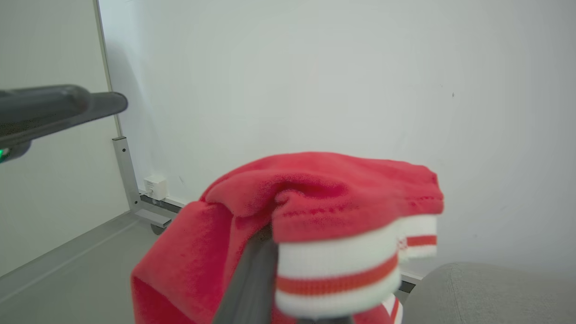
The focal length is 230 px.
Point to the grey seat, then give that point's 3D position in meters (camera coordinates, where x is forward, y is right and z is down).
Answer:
(494, 292), at (0.300, 0.299, 0.187)

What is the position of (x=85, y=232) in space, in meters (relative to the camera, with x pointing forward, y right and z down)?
(0.748, -0.700, 0.243)

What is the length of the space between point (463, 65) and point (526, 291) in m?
0.434

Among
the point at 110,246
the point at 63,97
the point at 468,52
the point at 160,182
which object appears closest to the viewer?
the point at 63,97

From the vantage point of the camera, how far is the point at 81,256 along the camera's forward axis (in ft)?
2.473

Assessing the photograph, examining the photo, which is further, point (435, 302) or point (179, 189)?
point (179, 189)

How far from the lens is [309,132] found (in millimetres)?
669

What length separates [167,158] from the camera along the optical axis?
0.953 m

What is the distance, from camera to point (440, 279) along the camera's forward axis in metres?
0.366

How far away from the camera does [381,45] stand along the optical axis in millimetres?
537

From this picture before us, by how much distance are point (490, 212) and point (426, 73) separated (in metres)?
0.371

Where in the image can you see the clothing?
(326,195)

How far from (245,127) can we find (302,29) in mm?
325

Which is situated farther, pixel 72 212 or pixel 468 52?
pixel 72 212

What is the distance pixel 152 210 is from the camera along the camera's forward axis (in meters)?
1.007

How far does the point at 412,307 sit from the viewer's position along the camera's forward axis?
389mm

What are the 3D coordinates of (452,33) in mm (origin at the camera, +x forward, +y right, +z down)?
(478, 339, -266)

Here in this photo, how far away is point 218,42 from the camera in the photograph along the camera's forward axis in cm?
70.4

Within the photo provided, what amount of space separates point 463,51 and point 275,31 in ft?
1.439
